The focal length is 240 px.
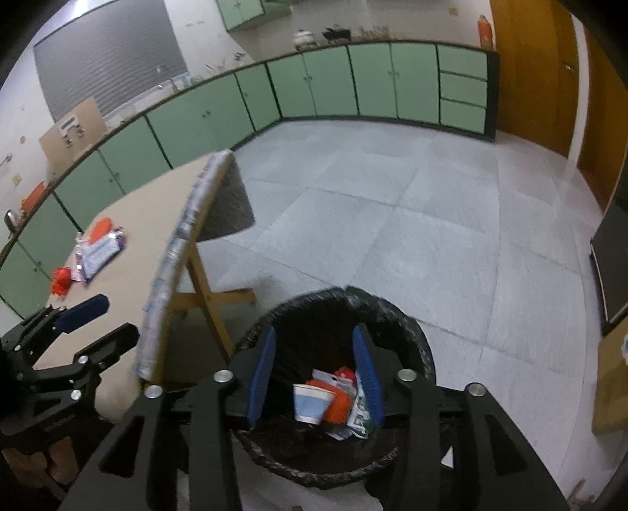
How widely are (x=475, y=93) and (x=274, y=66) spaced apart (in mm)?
1905

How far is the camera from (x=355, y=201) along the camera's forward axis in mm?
1120

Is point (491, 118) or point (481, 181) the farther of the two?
point (491, 118)

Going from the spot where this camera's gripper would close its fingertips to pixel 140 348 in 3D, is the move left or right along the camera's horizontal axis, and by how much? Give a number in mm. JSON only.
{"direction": "left", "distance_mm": 182}

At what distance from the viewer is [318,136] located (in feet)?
5.869

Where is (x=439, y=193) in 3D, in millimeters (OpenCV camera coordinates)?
(626, -369, 1048)

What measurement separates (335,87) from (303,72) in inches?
14.54

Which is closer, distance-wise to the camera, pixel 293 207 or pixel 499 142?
pixel 293 207

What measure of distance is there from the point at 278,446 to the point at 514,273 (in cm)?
94.9

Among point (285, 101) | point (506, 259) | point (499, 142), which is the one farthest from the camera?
point (285, 101)

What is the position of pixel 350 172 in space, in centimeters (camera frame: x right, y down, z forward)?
(21.1, -54.6, 130.7)

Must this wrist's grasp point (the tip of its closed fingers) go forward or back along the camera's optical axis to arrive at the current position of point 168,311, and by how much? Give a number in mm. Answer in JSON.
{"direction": "forward", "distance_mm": 107}

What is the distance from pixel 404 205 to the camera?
1.039 meters

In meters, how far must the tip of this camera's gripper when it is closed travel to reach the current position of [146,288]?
0.246

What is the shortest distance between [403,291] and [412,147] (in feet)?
3.844

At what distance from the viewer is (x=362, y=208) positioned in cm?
107.3

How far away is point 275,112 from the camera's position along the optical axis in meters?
2.241

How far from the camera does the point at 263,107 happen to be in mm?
2075

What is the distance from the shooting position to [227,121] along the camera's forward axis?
71.77 inches

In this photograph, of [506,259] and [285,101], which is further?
[285,101]

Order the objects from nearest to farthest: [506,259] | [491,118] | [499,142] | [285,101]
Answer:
[506,259], [491,118], [499,142], [285,101]

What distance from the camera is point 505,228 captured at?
2.720 ft

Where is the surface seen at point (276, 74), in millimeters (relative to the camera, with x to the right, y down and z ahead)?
(-385, -2003, 1884)

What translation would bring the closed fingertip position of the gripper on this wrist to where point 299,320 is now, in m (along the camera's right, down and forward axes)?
(-0.029, 0.067, 0.332)

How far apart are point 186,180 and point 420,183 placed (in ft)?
3.644

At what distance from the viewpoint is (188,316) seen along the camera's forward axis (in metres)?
0.875

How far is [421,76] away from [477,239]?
1.434 metres
